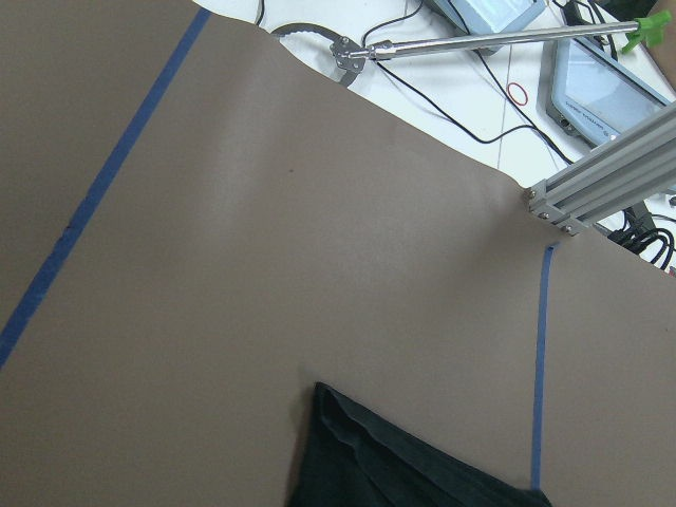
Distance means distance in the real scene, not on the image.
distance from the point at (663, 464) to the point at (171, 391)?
46.8 cm.
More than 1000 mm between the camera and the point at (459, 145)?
Nope.
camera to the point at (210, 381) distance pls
32.4 cm.
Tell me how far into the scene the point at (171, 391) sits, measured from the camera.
31.2 cm.
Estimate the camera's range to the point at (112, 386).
29.9 cm.
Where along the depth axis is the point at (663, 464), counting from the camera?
47.5 cm.
